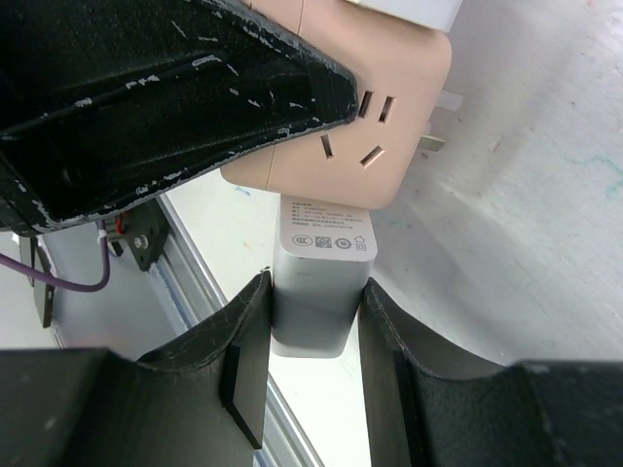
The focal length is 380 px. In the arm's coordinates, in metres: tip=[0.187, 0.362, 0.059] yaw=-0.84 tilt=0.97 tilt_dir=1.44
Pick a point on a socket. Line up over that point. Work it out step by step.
Socket: pixel (353, 164)
Going straight down, the gripper lands at: (388, 261)
Error right in the image: about 0.023 m, ignoring height (the point only appears left of the landing spot because of the viewpoint)
Error up in the image: about 0.047 m
Image right, in the arm's axes = (cos(yaw), sin(yaw)) = (cos(-0.84), sin(-0.84)) = (0.667, -0.745)
Image up, in the arm's axes = (-sin(yaw), cos(yaw)) = (0.745, 0.667)
Move = error right * image right + error up * image up = 0.023 * (0.667, -0.745) + 0.047 * (0.745, 0.667) = (0.050, 0.014) m
Goal = tip + move = (0.187, 0.362) + (0.050, 0.014) = (0.237, 0.376) m
Distance to move = sqrt(0.050^2 + 0.014^2) = 0.052 m
Lined up to begin with (within 0.02 m)? 0.052 >= 0.02, so no
